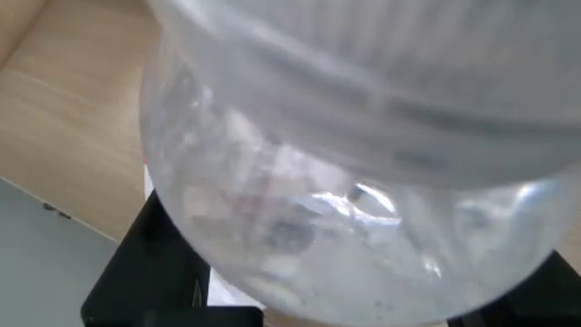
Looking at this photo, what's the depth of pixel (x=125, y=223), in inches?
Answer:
Relative to the camera, pixel (x=125, y=223) sits at a depth of 16 in.
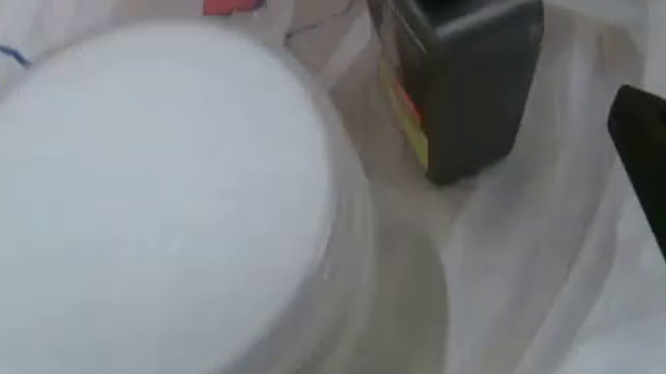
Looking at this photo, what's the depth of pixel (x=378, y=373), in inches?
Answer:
Relative to the camera, pixel (x=378, y=373) sits at a depth of 8 in.
